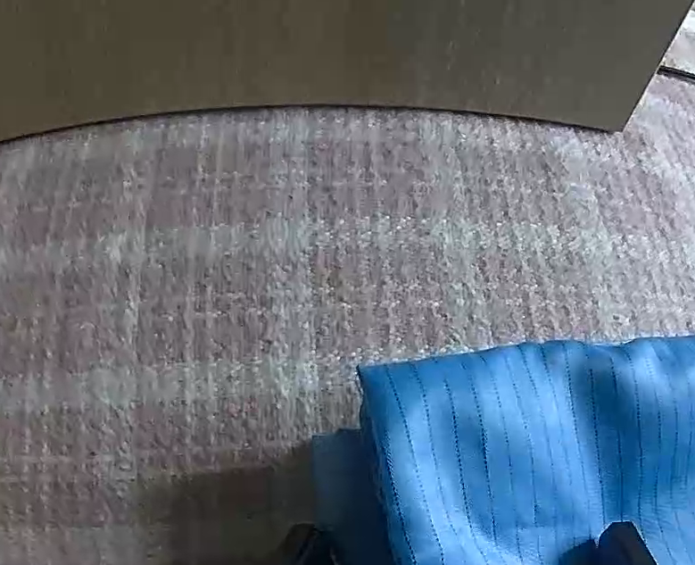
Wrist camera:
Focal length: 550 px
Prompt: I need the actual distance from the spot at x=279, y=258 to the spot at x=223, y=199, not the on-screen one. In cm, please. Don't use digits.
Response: three centimetres

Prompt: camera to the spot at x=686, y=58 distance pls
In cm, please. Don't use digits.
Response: twenty-six centimetres

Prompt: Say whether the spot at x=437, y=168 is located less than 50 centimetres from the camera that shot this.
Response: yep

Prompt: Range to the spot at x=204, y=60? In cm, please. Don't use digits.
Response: eighteen centimetres

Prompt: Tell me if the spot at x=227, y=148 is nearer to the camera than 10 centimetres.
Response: nope

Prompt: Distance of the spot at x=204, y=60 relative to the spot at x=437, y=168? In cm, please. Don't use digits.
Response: nine centimetres

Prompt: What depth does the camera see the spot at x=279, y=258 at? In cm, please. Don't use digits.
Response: eighteen centimetres

